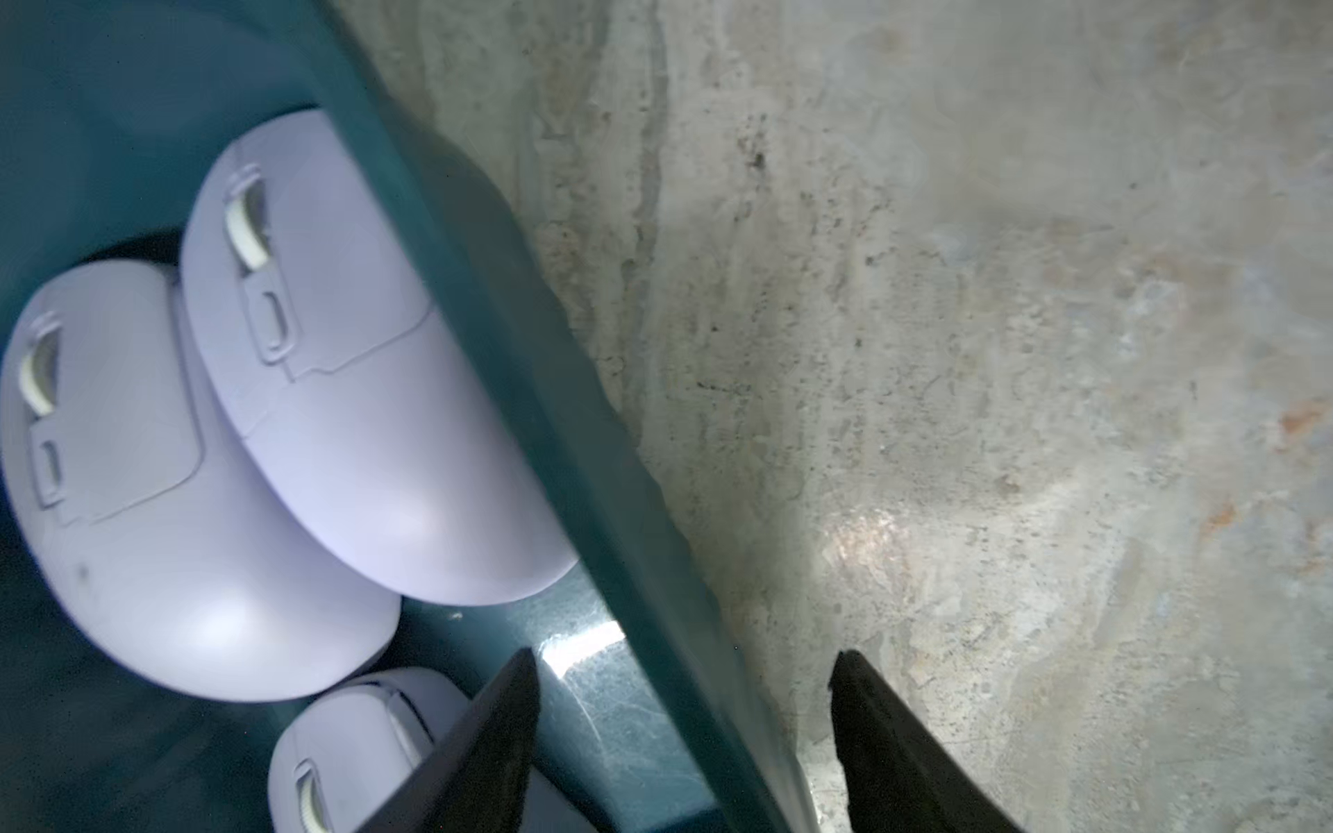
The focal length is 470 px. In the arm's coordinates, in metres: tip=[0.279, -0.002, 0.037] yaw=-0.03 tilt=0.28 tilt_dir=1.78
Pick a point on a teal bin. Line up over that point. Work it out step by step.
Teal bin: pixel (122, 744)
Going straight down, the gripper lands at: (685, 588)
Gap right in the image ≈ -0.131 m
Gap up in the image ≈ -0.026 m
Image right, in the arm's axes = (cos(yaw), sin(yaw)) = (cos(-0.03), sin(-0.03)) = (1.000, -0.030)
Image up, in the arm's axes = (-sin(yaw), cos(yaw)) = (0.030, 1.000)
Move = gap right × image right + gap up × image up = -0.131 × (1.000, -0.030) + (-0.026) × (0.030, 1.000) = (-0.132, -0.022) m
New position = tip + move = (0.279, -0.002) + (-0.132, -0.022) = (0.147, -0.024) m
Distance to move = √((-0.132)² + (-0.022)²) = 0.134 m
Lined up before moving (within 0.02 m)? 0.134 ≥ 0.02, so no
